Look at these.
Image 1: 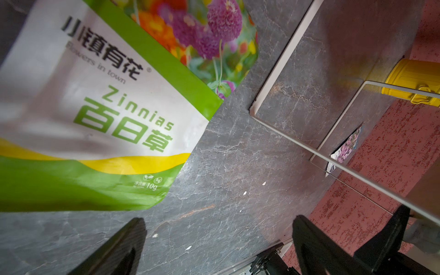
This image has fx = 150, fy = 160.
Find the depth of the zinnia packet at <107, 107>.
Around 0.090 metres
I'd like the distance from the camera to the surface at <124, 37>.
Around 0.080 metres
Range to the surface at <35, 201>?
Around 0.090 metres
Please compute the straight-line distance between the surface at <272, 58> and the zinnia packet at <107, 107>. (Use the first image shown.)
Around 0.151 metres
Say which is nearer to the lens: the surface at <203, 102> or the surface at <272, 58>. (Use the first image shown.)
The surface at <203, 102>
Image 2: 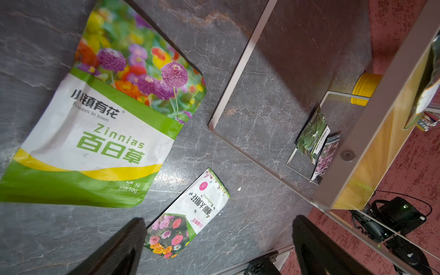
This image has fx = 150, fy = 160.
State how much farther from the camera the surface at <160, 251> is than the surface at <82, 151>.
Around 0.109 metres
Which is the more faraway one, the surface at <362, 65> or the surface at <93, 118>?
The surface at <362, 65>
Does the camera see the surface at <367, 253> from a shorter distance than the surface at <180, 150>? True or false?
False
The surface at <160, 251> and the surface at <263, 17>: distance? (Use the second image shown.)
Around 0.366 metres
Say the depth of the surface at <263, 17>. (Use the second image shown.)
Around 0.208 metres
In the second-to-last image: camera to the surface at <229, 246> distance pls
Around 0.324 metres
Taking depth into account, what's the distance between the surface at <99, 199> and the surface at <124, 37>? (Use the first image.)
Around 0.104 metres
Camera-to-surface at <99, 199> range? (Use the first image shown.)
Around 0.113 metres
